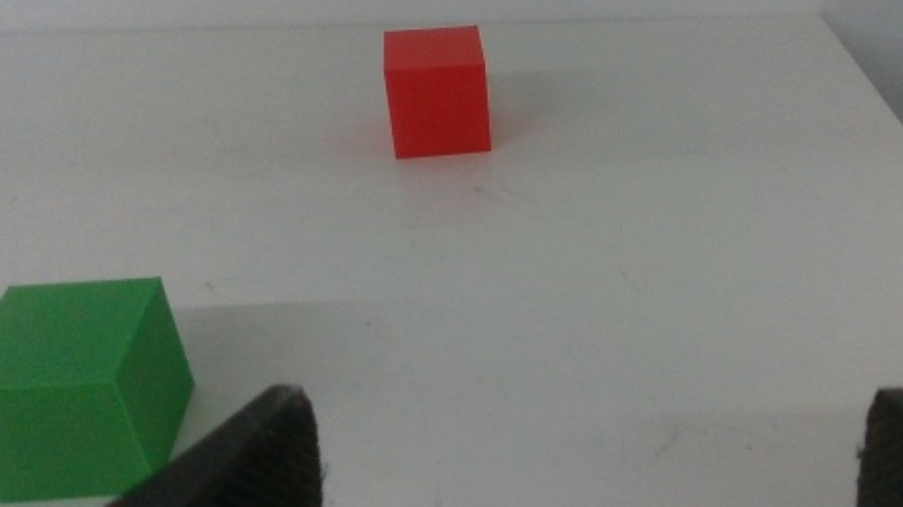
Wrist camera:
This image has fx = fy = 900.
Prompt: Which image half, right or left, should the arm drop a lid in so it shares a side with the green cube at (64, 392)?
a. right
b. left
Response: b

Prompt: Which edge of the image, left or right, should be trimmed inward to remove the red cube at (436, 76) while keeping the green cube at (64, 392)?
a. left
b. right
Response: b

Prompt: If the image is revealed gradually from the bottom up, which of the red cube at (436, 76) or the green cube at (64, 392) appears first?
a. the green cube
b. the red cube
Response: a

